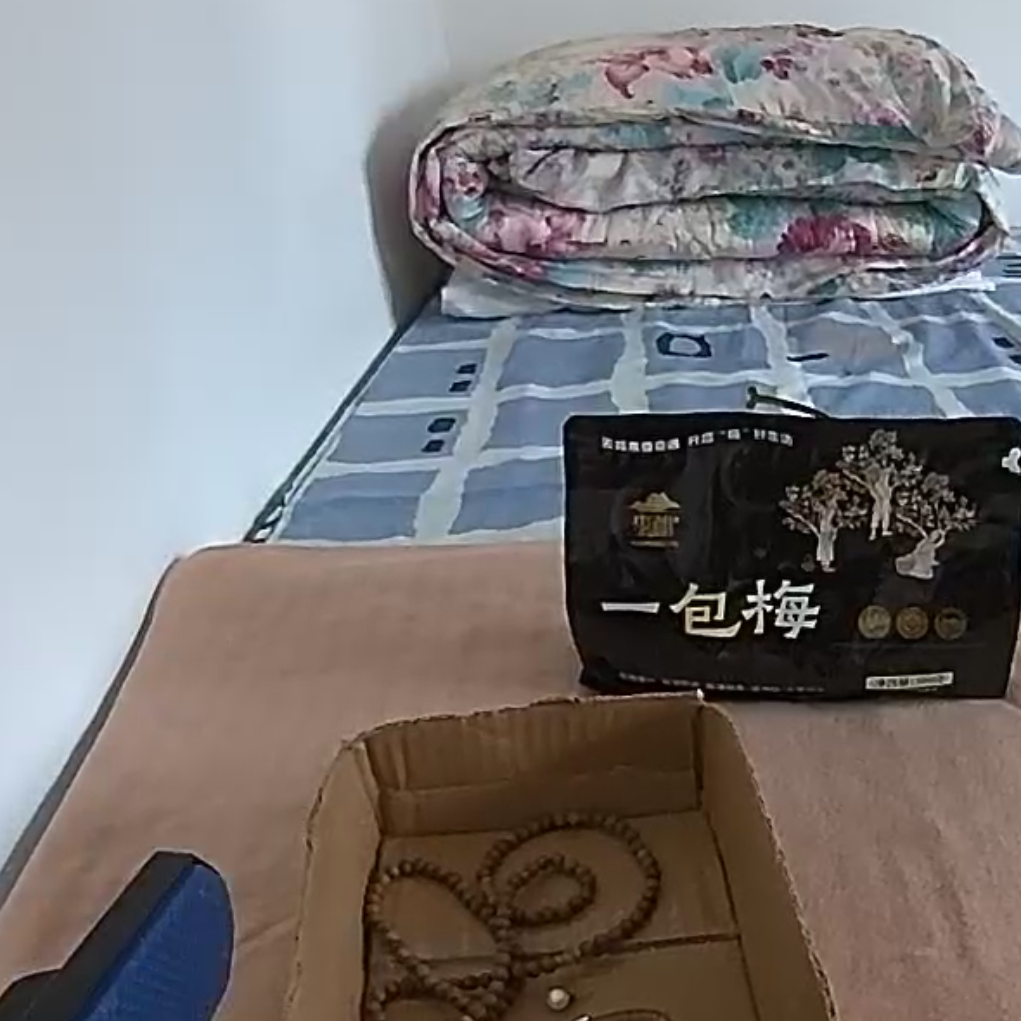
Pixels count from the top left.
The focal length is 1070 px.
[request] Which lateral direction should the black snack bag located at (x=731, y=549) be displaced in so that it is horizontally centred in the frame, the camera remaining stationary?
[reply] left
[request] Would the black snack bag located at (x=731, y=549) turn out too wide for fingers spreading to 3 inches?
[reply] yes
